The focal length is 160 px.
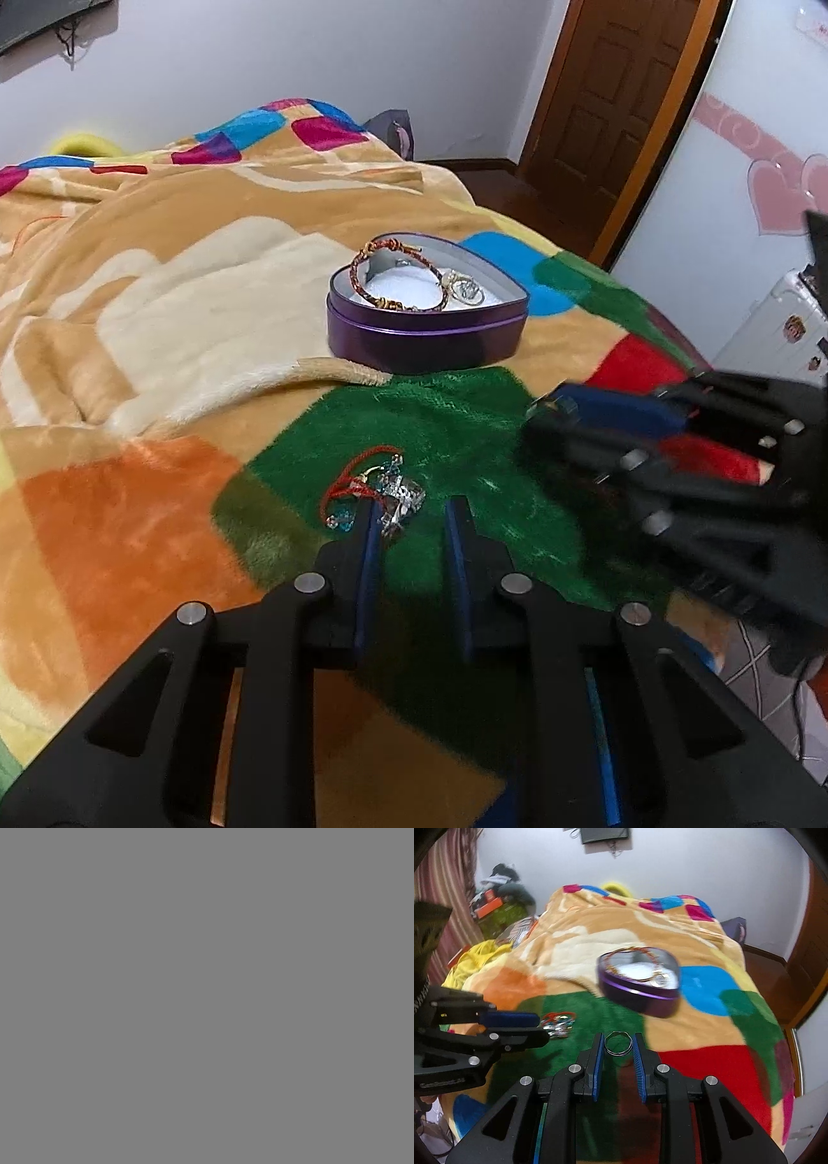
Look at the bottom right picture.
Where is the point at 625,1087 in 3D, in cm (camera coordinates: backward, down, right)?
(-11.1, 6.9, 0.8)

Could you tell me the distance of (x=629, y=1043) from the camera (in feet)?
0.46

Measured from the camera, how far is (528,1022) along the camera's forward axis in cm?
13.1

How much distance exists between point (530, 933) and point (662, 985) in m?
0.62

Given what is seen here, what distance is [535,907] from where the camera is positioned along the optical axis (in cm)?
143.5

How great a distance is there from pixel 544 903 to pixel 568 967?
1678 millimetres

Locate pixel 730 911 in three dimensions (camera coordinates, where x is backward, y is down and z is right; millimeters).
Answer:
(-1016, -807, 1057)

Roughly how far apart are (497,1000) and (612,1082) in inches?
6.36

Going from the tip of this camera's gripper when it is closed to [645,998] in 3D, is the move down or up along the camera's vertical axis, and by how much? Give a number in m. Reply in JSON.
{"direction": "up", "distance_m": 0.037}

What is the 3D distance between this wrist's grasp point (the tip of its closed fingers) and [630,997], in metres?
0.05

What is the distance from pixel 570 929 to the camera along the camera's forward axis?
32.6 cm

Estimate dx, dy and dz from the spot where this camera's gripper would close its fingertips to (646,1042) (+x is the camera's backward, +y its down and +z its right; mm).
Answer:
(-9, 3, 27)

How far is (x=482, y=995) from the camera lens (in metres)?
0.12

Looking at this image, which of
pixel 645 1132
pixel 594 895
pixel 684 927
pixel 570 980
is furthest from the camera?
pixel 594 895

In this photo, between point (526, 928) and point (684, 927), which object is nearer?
point (684, 927)

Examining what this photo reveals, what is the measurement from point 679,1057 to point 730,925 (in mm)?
1411

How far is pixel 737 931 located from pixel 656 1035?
53.68 inches

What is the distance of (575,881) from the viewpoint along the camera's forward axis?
1173 mm

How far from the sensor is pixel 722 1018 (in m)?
0.15

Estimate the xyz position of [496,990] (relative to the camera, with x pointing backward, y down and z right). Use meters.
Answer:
(-0.168, -0.012, -0.158)

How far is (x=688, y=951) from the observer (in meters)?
0.24

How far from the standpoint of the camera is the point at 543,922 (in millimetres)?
537

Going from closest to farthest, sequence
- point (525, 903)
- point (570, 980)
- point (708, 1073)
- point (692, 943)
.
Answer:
point (708, 1073) → point (570, 980) → point (692, 943) → point (525, 903)

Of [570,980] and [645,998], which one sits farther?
[570,980]

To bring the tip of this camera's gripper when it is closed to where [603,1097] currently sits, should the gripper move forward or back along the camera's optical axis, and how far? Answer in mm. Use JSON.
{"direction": "back", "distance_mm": 23}

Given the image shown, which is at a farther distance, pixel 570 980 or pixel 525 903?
pixel 525 903

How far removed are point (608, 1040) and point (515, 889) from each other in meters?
1.80
